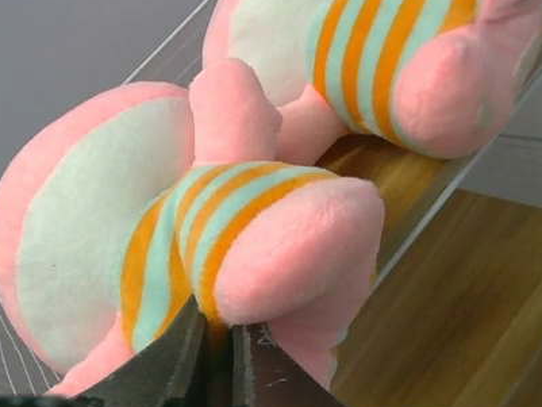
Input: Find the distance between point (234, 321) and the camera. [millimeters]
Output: About 117 millimetres
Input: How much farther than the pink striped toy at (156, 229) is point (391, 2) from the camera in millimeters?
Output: About 60 millimetres
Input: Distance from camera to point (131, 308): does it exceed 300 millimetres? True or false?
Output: False
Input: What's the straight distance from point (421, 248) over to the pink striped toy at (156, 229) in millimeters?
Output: About 312 millimetres
